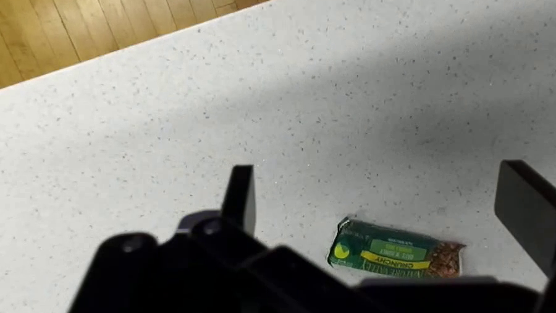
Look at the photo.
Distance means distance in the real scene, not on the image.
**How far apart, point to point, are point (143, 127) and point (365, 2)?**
0.223 metres.

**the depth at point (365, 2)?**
0.365 metres.

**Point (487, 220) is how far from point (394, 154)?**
0.115 metres.

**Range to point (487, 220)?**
0.430 metres.

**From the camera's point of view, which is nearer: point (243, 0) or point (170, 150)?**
Point (170, 150).

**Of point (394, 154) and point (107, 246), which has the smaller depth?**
Point (107, 246).

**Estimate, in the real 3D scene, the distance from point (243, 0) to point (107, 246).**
1.174 metres.

